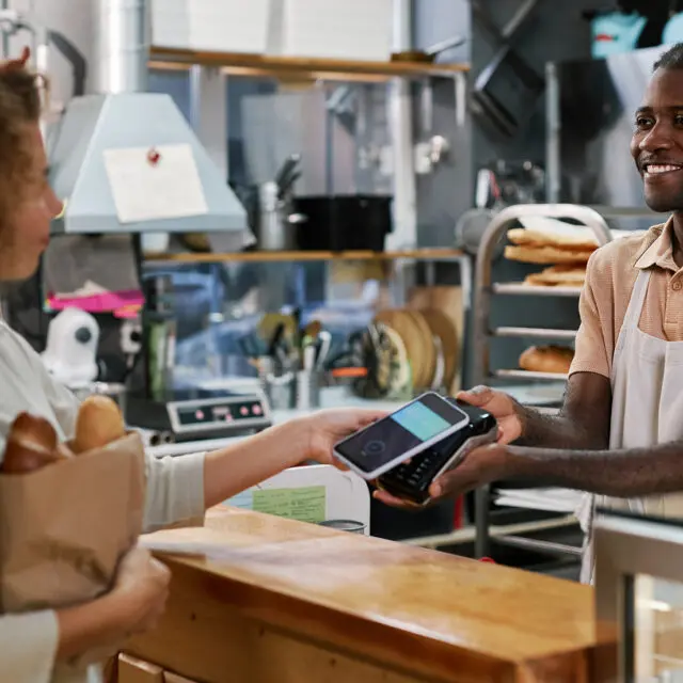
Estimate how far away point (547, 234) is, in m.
3.87
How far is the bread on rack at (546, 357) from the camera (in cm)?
400.4
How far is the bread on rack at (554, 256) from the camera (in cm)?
386.9
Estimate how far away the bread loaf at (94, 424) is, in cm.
128.3
